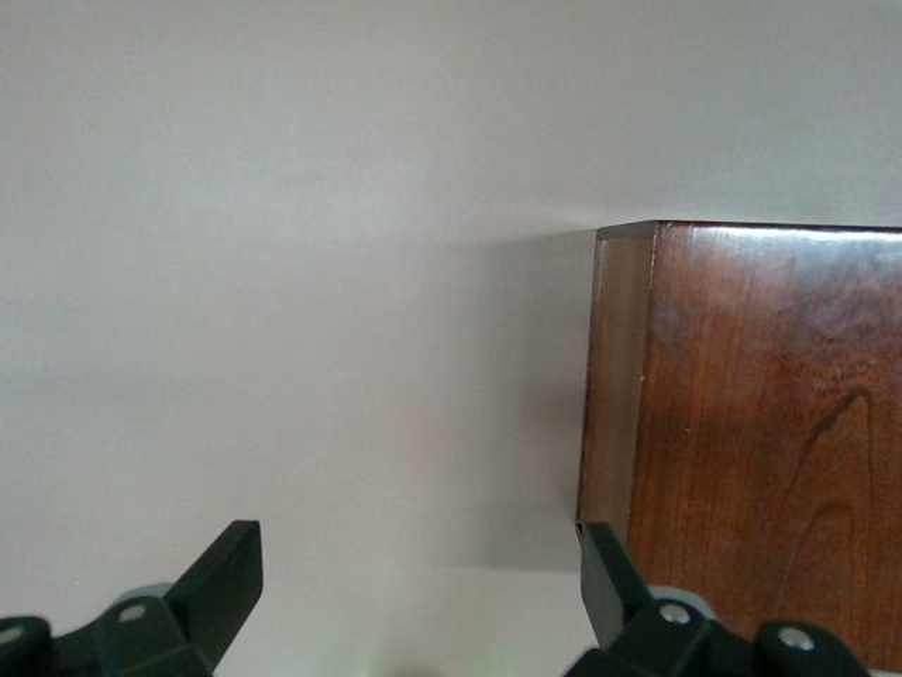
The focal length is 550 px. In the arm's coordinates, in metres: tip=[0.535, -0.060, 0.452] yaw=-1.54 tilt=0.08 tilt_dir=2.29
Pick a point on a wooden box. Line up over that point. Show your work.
Wooden box: at (743, 436)
Where the gripper would land: (471, 343)
Gap right in the image ≈ 0.209 m
Gap up in the image ≈ -0.042 m
Image right, in the arm's axes = (cos(yaw), sin(yaw)) = (cos(-1.54), sin(-1.54)) = (0.031, -1.000)
Image up, in the arm's axes = (-sin(yaw), cos(yaw)) = (1.000, 0.031)
Move = gap right × image right + gap up × image up = 0.209 × (0.031, -1.000) + (-0.042) × (1.000, 0.031) = (-0.036, -0.210) m
New position = tip + move = (0.535, -0.060) + (-0.036, -0.210) = (0.499, -0.270) m
Distance to move = √((-0.036)² + (-0.210)²) = 0.213 m
Lined up already (within 0.02 m)? 0.213 ≥ 0.02, so no
